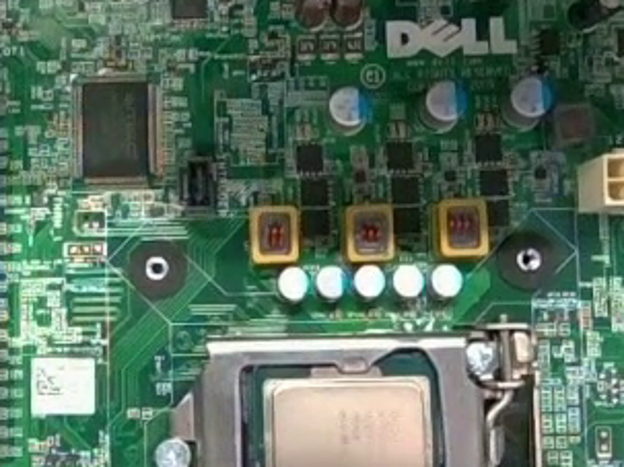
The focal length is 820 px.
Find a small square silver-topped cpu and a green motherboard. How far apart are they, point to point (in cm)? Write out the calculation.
Small square silver-topped cpu: at (349, 441), depth ≈ 15.8 cm
Green motherboard: at (211, 153), depth ≈ 16.9 cm
Difference in the image plane ≈ 6.3 cm
Depth difference = 16.9 − 15.8 = 1.1 cm
Distance = √(difference in the image plane² + depth difference²) = √(6.3² + 1.1²) = 6.4 cm
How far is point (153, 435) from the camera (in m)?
0.166
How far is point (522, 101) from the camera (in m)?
0.159
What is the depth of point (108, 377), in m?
0.167
